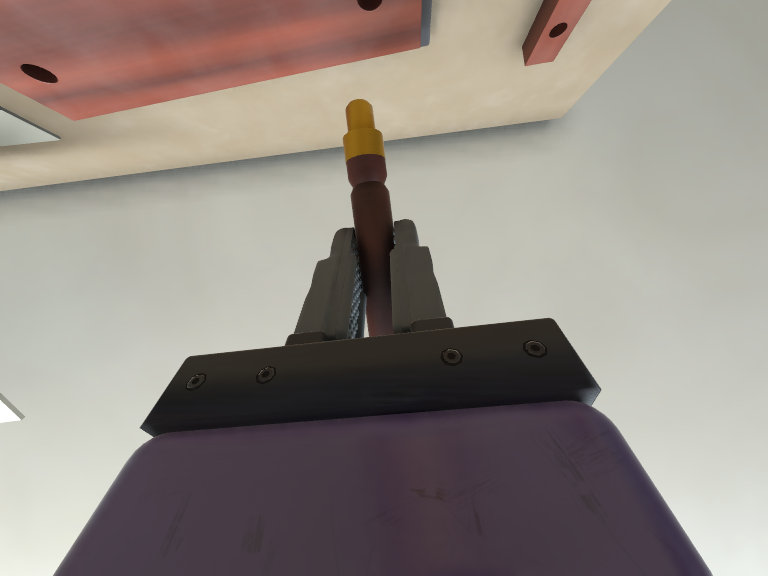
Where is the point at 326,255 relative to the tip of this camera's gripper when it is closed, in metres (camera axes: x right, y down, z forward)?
(-0.073, -0.020, 0.215)

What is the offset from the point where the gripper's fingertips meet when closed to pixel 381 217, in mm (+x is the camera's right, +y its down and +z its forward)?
(2, -11, -19)

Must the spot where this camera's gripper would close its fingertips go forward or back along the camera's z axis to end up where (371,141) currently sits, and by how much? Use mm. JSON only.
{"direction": "back", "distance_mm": 21}

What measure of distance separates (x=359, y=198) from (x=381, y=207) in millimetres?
11

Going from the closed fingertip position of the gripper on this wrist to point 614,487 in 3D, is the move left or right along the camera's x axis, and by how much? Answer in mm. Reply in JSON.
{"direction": "right", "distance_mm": 36}

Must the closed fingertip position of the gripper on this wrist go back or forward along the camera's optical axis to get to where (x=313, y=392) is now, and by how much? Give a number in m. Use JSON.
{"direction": "back", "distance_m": 0.092}

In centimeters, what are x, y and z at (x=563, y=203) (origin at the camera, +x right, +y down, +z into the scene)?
(23.5, -11.1, 36.2)

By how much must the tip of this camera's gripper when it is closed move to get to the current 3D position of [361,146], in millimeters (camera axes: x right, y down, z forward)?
(-7, -44, -22)

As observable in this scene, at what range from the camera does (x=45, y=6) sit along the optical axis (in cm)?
14.5

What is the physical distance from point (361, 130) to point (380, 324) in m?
0.092

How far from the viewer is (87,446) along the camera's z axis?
0.363 meters

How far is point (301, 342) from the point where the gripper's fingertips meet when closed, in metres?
0.082

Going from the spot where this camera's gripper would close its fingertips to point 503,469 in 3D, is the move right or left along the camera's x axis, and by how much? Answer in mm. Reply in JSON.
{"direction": "right", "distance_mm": 22}

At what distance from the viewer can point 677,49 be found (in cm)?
36.7

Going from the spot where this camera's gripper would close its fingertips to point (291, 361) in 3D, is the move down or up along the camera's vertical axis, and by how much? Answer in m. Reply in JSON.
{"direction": "down", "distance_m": 0.041}

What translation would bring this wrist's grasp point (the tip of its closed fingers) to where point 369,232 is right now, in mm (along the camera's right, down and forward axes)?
(-4, -4, -19)

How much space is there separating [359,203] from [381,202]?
0.011 metres

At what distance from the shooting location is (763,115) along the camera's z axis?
36.1cm

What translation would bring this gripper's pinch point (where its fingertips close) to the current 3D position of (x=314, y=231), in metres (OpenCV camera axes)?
(-0.089, -0.053, 0.216)

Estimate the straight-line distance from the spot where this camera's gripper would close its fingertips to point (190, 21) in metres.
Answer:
0.171
